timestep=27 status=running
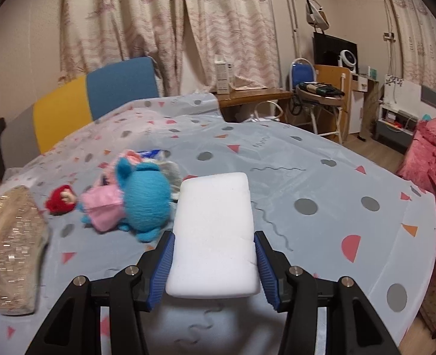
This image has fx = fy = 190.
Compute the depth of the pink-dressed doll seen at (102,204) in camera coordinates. The distance between the lens and the pink-dressed doll seen at (102,204) is 0.193 meters.
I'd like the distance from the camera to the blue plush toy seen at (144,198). From the lens, the blue plush toy seen at (144,198) is about 0.187 meters away.
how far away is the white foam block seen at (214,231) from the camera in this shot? The white foam block seen at (214,231) sits 0.112 meters from the camera.
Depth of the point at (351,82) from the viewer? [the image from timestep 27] The point at (351,82) sits 1.252 meters from the camera.
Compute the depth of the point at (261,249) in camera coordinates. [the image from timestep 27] The point at (261,249) lies at roughly 0.093 meters from the camera.
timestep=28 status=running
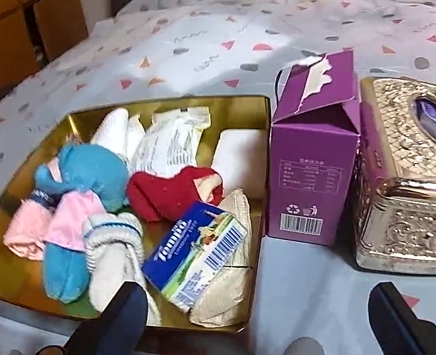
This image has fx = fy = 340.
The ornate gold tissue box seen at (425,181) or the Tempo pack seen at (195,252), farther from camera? Between the ornate gold tissue box seen at (425,181) and the Tempo pack seen at (195,252), the object deeper in the scene is the Tempo pack.
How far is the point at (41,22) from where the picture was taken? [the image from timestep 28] From the lens, the point at (41,22) is about 1.198 meters away.
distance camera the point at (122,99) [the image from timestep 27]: In camera coordinates, the point at (122,99) has a depth of 0.802 meters.
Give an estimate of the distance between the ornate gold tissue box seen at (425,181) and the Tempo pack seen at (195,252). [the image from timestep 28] The Euclidean distance from the ornate gold tissue box seen at (425,181) to the Tempo pack seen at (195,252) measures 0.162 meters.
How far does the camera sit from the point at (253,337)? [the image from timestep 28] The depth at the point at (253,337) is 0.205 meters.
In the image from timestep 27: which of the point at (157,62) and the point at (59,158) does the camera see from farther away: Of the two, the point at (157,62) and the point at (59,158), the farther is the point at (157,62).
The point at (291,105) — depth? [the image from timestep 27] In camera coordinates, the point at (291,105) has a depth of 1.437 meters.
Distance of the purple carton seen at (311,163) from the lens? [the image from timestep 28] From where the picture was taken, the purple carton seen at (311,163) is about 0.231 meters away.
